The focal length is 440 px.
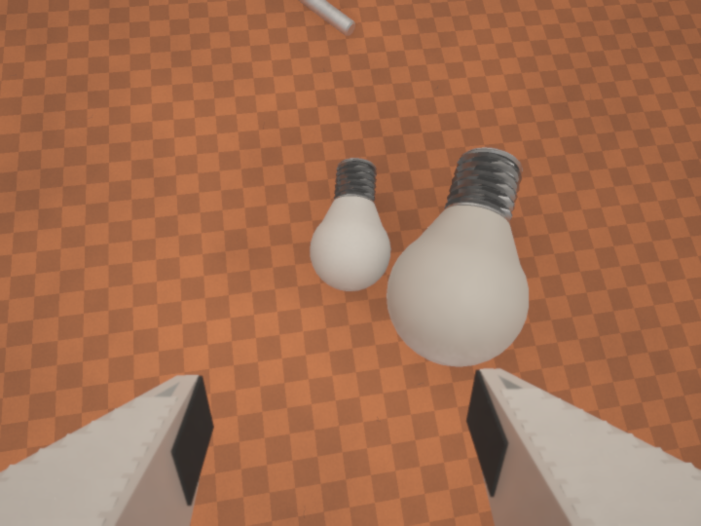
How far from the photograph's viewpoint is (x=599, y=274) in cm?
19.3

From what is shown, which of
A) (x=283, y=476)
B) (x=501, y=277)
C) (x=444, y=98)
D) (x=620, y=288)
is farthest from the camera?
(x=444, y=98)

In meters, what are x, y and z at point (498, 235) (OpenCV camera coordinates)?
(0.050, -0.009, 0.150)

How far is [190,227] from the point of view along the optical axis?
0.616 feet

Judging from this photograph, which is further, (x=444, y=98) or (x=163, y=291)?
(x=444, y=98)

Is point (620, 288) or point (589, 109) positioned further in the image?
point (589, 109)

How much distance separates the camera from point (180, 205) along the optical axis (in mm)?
190

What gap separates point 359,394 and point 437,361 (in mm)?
37

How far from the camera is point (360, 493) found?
16.3 cm

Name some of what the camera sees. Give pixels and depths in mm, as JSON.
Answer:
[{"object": "bulb", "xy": [351, 231], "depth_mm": 159}]

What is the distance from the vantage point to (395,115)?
210 mm

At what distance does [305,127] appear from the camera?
205 millimetres

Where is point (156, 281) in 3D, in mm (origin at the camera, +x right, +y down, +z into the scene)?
(-79, 8, 180)

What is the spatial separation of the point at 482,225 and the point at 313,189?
0.08m

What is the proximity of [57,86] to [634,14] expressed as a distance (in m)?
0.29

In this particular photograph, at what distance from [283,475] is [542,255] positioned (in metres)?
0.14

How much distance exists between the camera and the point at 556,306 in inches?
7.40

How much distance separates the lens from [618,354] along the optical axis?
0.604 feet
